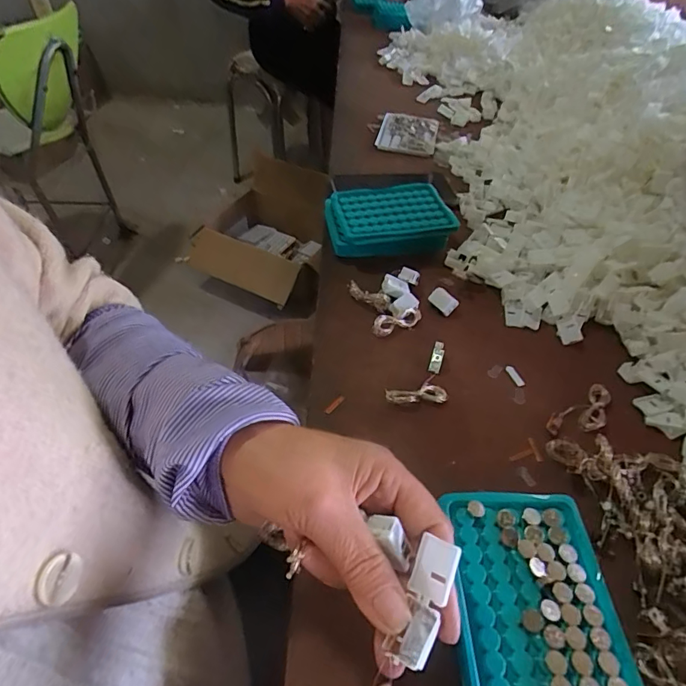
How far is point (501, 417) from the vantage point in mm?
399

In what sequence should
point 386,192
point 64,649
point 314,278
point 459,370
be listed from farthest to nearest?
point 314,278, point 386,192, point 459,370, point 64,649

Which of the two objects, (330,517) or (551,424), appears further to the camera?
(551,424)

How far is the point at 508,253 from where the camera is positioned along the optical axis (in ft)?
1.777

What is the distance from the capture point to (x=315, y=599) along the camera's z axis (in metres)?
0.280

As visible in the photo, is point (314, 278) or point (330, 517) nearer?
point (330, 517)

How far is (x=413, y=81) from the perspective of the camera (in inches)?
37.39

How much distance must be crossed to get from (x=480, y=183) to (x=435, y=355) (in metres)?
0.357

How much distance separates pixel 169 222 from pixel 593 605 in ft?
6.386

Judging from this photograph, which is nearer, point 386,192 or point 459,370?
point 459,370

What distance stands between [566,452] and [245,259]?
1373mm

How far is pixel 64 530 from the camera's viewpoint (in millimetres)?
218

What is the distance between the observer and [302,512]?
21.8 centimetres

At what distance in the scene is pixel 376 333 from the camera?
452mm

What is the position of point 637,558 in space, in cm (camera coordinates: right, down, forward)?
(20.8, 15.2, 32.1)

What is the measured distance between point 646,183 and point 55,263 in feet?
2.141

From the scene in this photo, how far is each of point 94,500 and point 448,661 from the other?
22.0 cm

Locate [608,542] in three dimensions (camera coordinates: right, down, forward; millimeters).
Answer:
(191, 142, 325)

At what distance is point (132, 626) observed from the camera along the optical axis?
0.273 meters

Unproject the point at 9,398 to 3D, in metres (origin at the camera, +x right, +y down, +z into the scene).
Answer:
(-0.149, 0.025, 0.204)

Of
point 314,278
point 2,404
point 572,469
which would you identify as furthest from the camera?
point 314,278

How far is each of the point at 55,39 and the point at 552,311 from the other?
140.6 cm

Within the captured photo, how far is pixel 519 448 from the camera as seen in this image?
0.381 metres
